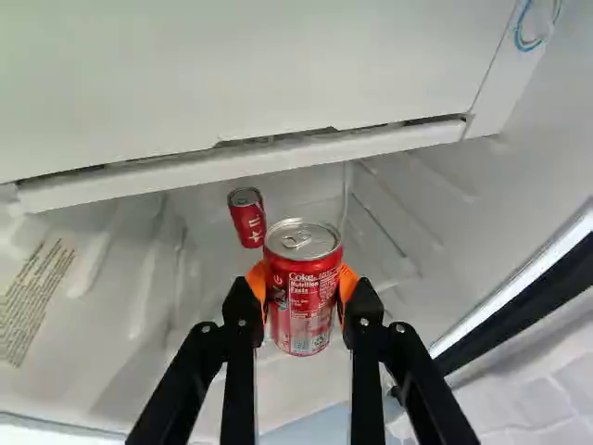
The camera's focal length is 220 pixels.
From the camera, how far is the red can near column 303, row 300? 15.1 cm
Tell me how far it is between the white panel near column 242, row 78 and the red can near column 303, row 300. 13.7 cm
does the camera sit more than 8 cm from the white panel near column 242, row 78 yes
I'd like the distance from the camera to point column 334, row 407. 56.5 cm
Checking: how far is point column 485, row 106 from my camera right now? 18.4 cm
